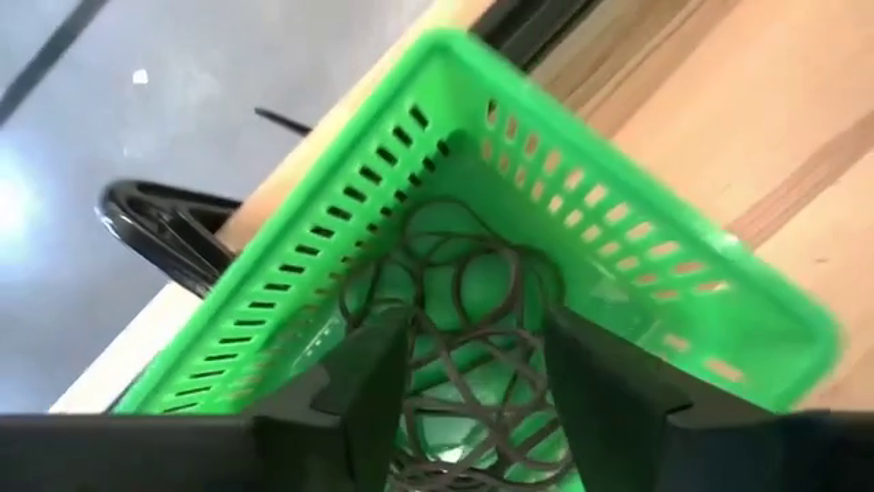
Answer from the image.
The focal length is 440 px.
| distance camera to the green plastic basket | 13.4 cm. |
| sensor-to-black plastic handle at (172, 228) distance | 14.9 cm. |
